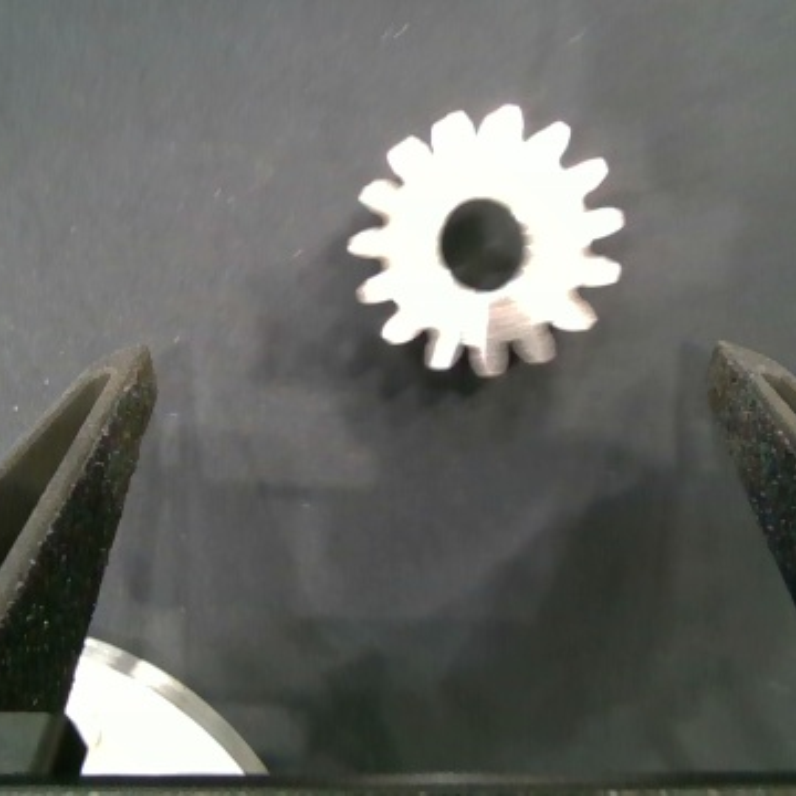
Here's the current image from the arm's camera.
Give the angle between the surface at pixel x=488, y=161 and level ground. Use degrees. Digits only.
3
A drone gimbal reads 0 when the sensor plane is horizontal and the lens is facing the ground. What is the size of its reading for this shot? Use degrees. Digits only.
7
